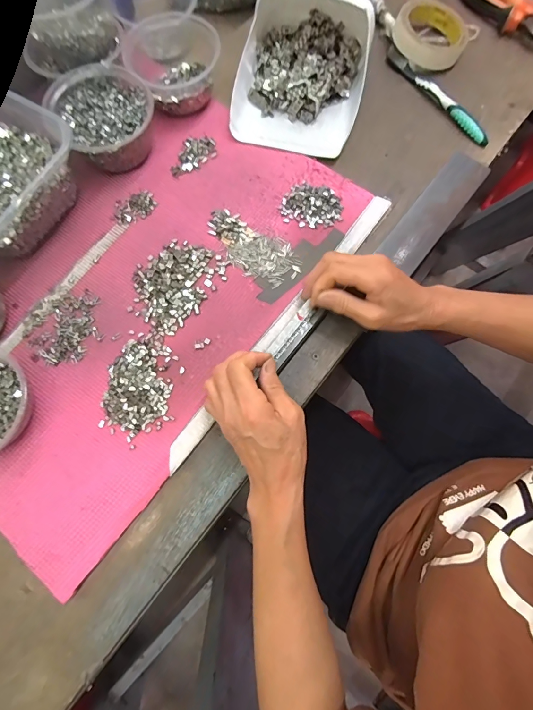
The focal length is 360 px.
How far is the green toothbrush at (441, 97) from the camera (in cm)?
46.3
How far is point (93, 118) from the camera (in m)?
0.397
